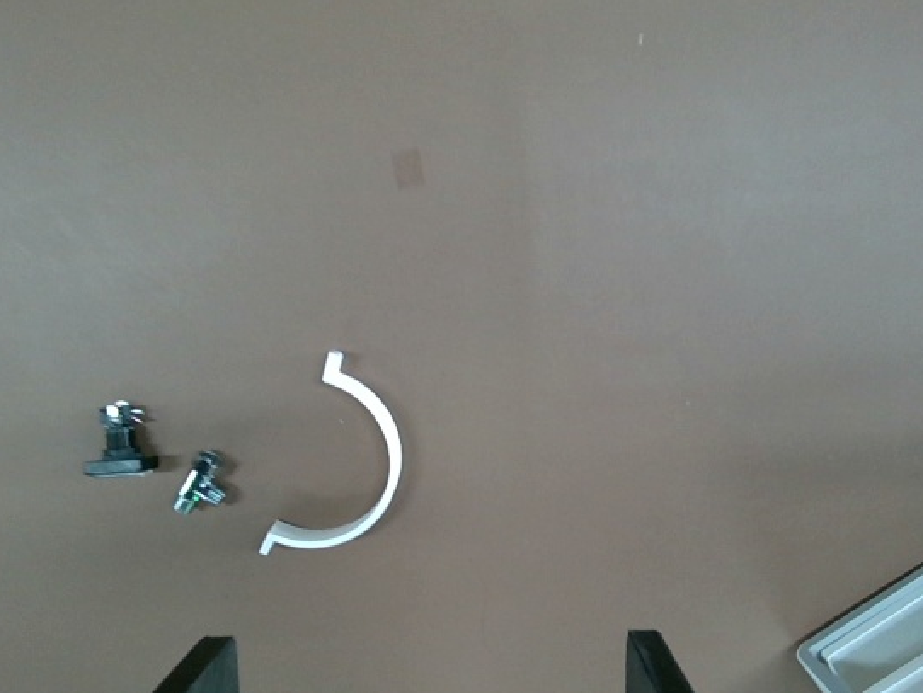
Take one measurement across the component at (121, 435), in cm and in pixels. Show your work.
Actual span ~ 6.7 cm
Endpoints: (121, 400), (121, 475)
Apparent span = 475 - 400 = 75 px
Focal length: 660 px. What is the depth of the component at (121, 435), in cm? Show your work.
Depth = focal length * actual span / apparent span = 660 * 6.7 / 75 = 59.0 cm
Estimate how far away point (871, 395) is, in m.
0.582
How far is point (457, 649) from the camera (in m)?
0.630
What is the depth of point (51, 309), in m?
0.578
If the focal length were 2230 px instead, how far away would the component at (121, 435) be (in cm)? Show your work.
Depth = focal length * actual span / apparent span = 2230 * 6.7 / 75 = 199.2 cm
